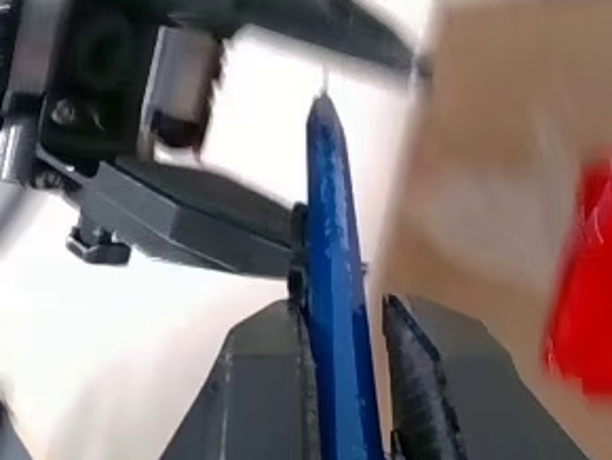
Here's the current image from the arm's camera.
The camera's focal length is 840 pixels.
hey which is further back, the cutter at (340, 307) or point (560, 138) point (560, 138)
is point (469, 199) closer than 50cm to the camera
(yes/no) yes
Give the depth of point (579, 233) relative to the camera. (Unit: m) roughly 0.179m
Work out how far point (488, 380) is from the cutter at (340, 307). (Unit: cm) roughly 1.8cm
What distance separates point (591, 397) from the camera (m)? roughly 0.166m
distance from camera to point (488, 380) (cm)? roughly 7.5cm
